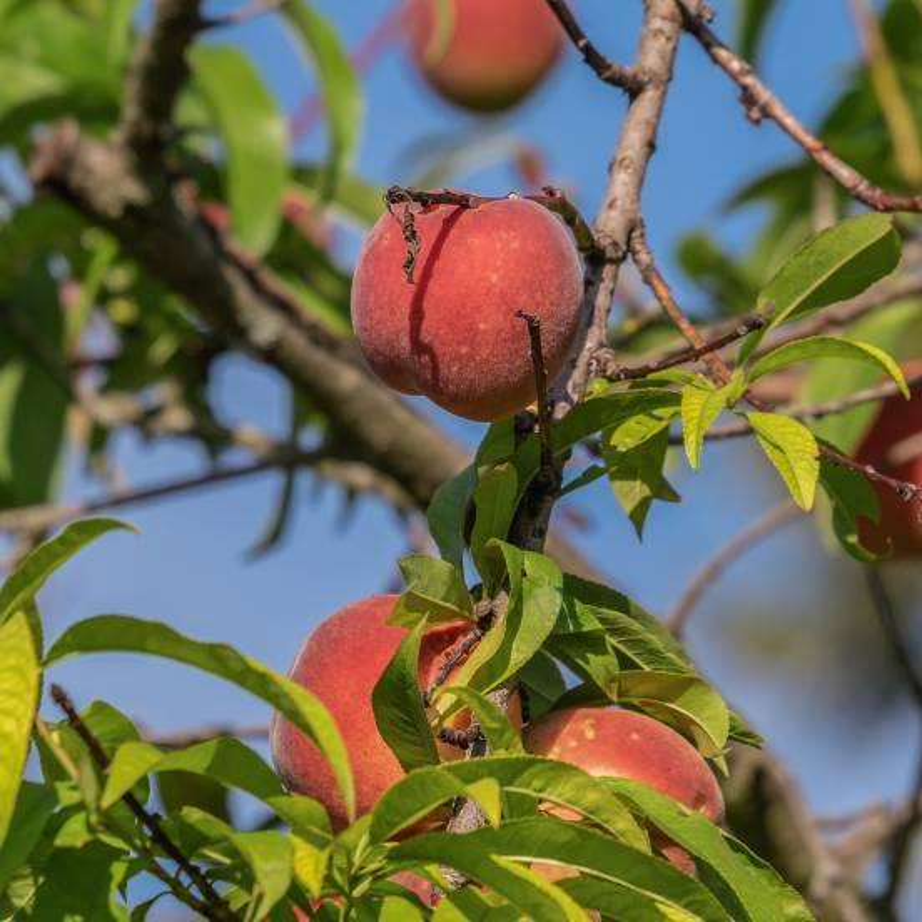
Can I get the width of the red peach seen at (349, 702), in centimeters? Something like 6.7 centimeters.
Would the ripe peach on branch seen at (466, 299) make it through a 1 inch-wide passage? no
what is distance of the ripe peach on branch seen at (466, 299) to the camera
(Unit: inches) 33.0 inches from the camera.
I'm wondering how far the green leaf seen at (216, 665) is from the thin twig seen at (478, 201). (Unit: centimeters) That's roughly 19.6 centimeters.
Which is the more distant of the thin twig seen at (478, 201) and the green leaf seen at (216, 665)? Looks like the thin twig.
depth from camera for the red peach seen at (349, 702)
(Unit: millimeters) 830 millimeters from the camera.
